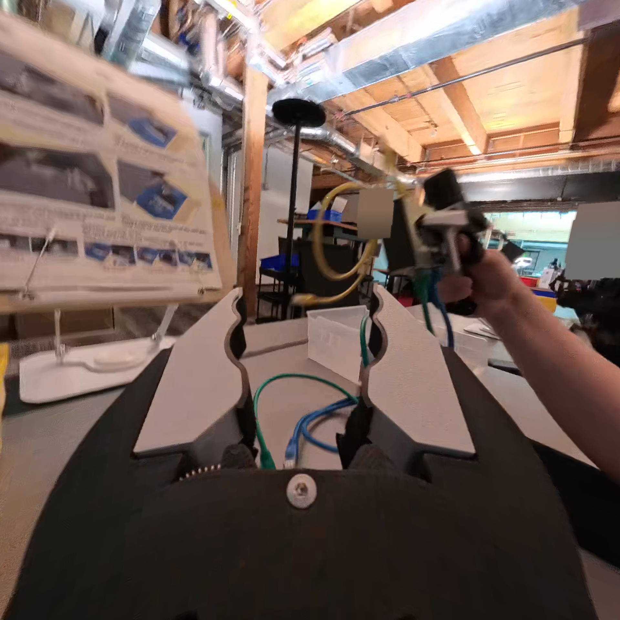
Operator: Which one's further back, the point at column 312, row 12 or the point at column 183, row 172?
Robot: point at column 312, row 12
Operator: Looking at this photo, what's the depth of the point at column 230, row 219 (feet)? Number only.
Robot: 15.6
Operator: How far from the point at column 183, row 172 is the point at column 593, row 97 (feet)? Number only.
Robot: 19.6
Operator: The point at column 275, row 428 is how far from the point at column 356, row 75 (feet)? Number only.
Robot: 10.8
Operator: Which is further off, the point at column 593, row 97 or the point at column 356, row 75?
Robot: point at column 593, row 97
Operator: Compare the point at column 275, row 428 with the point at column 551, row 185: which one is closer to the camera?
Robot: point at column 275, row 428
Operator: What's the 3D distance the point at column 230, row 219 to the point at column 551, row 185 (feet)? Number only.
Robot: 19.7
